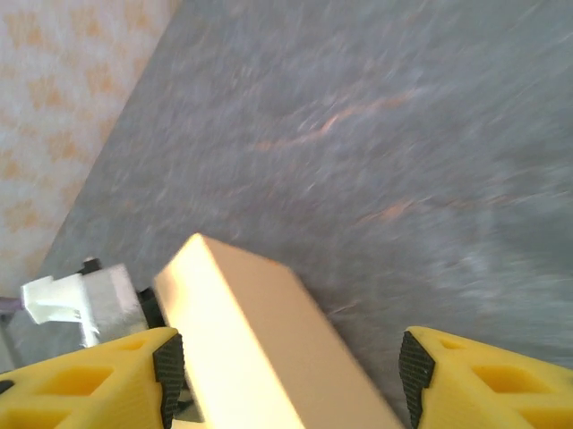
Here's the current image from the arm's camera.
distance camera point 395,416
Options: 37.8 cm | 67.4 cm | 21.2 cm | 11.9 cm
21.2 cm
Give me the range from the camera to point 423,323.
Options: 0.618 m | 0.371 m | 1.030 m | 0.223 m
0.223 m
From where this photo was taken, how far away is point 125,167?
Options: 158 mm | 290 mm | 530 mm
530 mm
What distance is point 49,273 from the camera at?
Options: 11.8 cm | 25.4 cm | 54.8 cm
54.8 cm
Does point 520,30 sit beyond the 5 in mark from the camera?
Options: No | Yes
Yes
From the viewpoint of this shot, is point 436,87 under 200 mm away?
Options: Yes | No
No
